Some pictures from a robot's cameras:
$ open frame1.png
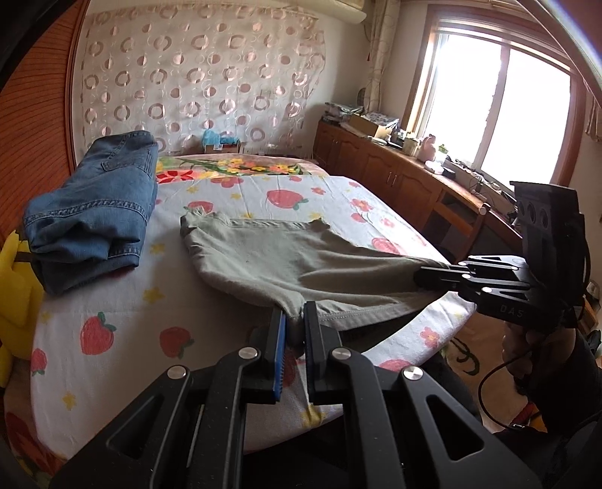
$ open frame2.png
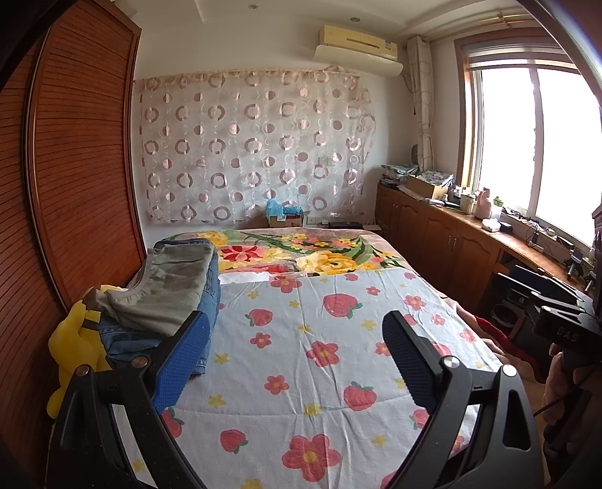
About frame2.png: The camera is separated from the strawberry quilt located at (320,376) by 0.30 metres.
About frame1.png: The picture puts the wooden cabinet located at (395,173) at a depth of 1.43 metres.
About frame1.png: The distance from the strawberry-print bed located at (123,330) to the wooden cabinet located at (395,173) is 1.64 metres.
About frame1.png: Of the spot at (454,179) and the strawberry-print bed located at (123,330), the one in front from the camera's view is the strawberry-print bed located at (123,330).
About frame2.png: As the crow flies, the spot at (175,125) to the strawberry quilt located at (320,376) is 2.10 metres.
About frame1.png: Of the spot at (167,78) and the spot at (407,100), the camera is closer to the spot at (167,78).
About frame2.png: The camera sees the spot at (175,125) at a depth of 1.59 metres.
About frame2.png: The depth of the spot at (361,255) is 1.25 metres.
